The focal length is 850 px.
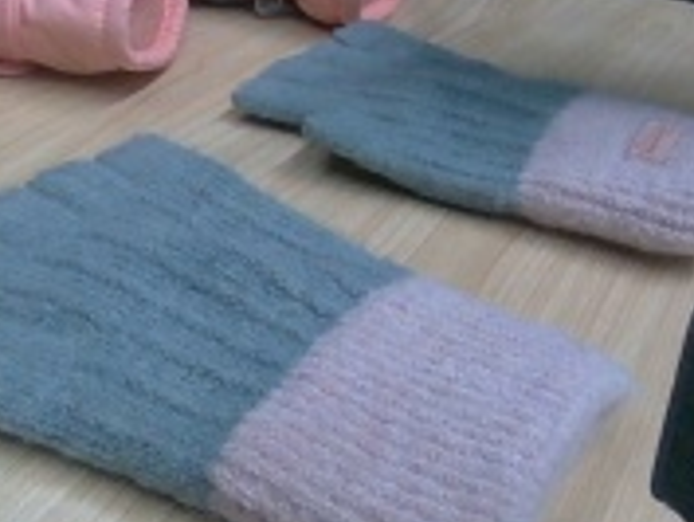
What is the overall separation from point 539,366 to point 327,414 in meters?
0.044

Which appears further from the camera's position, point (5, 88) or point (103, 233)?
point (5, 88)

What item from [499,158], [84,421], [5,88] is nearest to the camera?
[84,421]

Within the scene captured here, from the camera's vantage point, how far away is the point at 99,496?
6.11 inches

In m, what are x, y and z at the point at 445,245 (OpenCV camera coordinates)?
(0.026, -0.004, 0.249)

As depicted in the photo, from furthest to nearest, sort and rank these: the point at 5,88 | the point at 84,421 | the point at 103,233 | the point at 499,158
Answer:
the point at 5,88, the point at 499,158, the point at 103,233, the point at 84,421

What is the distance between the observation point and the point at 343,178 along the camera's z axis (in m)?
0.272

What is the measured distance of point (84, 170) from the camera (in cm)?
23.5

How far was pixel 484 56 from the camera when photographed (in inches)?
14.76

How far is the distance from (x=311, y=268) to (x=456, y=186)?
6.8cm

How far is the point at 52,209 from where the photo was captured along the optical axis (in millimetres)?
217

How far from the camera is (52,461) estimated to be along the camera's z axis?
160 millimetres

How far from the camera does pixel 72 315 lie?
18.2cm

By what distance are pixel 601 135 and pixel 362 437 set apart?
163mm

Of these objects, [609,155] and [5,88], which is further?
[5,88]

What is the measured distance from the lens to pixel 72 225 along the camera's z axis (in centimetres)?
21.2

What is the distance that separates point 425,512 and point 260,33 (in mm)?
268

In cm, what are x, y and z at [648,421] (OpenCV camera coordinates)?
(6.3, 3.5, 19.9)

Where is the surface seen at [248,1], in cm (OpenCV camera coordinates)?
(-4.6, -11.8, 39.4)

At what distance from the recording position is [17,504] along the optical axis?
0.150 meters

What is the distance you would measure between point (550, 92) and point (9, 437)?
22.1 centimetres

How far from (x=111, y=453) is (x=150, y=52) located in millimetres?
184

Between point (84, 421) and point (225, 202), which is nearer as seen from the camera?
point (84, 421)
